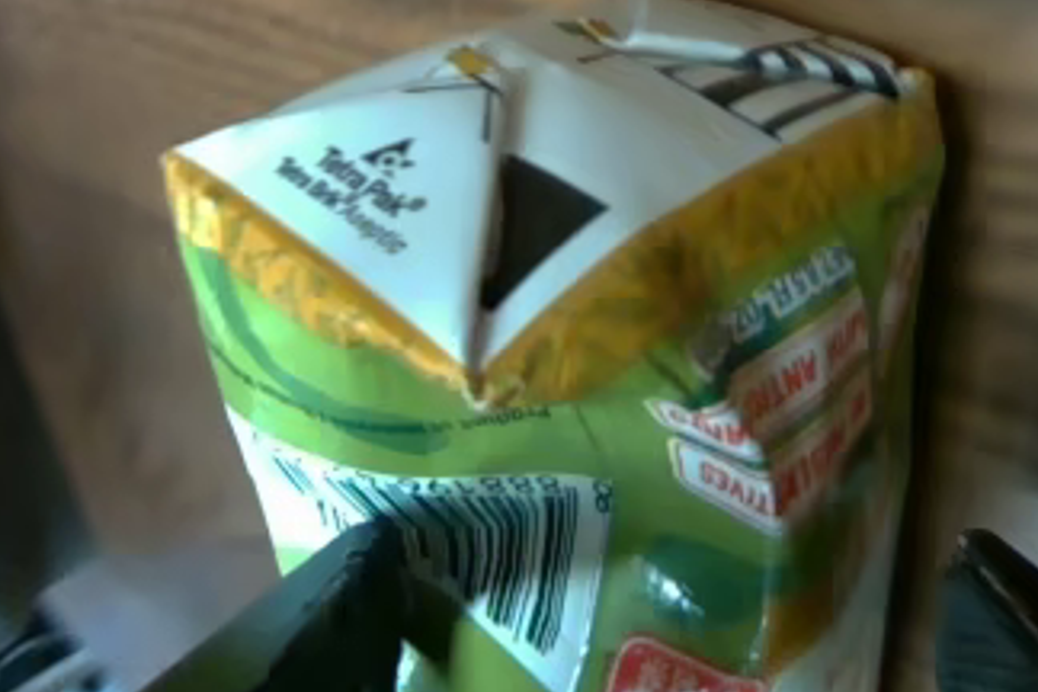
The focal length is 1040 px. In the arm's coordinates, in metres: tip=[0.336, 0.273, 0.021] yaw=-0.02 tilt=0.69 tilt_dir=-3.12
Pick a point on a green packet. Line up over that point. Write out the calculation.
Green packet: at (555, 245)
Where the gripper would land: (667, 585)
Error right in the image ≈ -0.003 m
Error up in the image ≈ 0.038 m
Image right, in the arm's axes = (cos(yaw), sin(yaw)) = (cos(-0.02), sin(-0.02)) = (1.000, -0.020)
Image up, in the arm's axes = (-sin(yaw), cos(yaw)) = (0.020, 1.000)
Move = error right × image right + error up × image up = -0.003 × (1.000, -0.020) + 0.038 × (0.020, 1.000) = (-0.002, 0.038) m
New position = tip + move = (0.336, 0.273) + (-0.002, 0.038) = (0.334, 0.311) m
Length of the move = √((-0.002)² + 0.038²) = 0.038 m
Lined up to begin with (within 0.02 m)? 0.038 ≥ 0.02, so no
